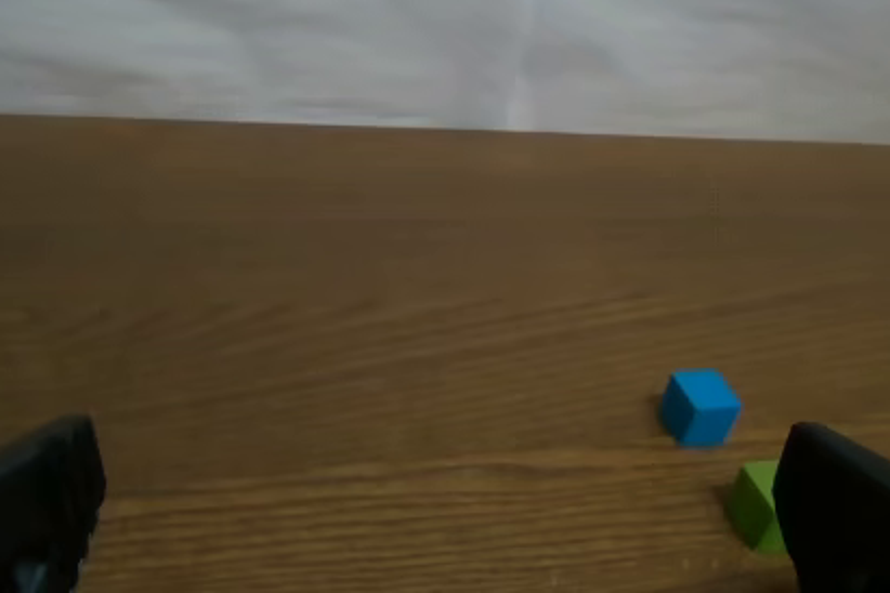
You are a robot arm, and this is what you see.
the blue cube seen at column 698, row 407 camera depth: 348 mm
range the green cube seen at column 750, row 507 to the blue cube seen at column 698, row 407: 52 mm
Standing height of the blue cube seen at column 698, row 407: 25 mm
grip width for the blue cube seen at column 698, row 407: 38 mm
